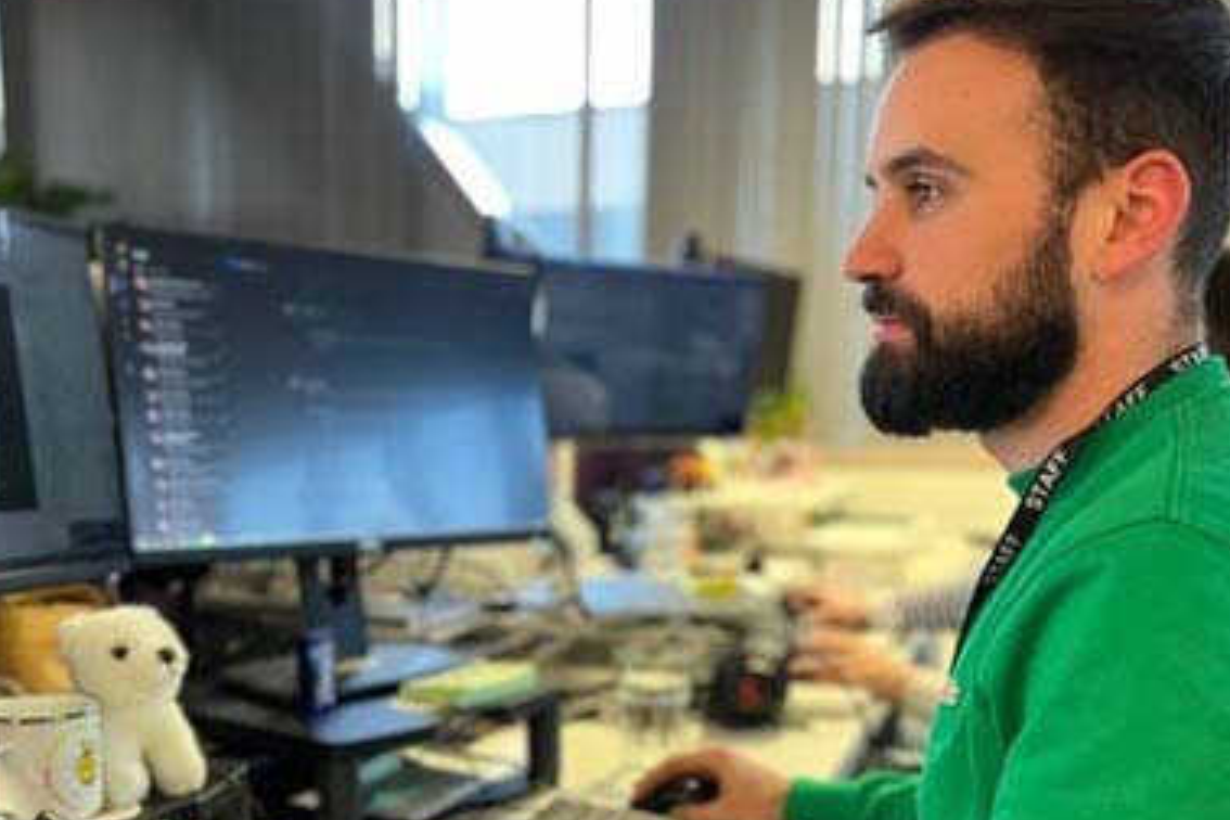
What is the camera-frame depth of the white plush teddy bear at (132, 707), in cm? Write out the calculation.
Edges: (109, 606), (166, 796)
Real size across the view ≈ 15.4 cm
Size in the image = √((166 − 109)² + (796 − 606)²) = 198 px
Focal length ≈ 1210 px
Distance from the camera = focal length × real size ÷ size in the image = 1210 × 15.4 ÷ 198 = 94.1 cm
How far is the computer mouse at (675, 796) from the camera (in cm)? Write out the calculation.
Edges: (631, 807), (717, 781)
Real size across the view ≈ 9.1 cm
Size in the image = √((717 − 631)² + (807 − 781)²) = 90 px
Distance from the camera = focal length × real size ÷ size in the image = 1210 × 9.1 ÷ 90 = 122.3 cm
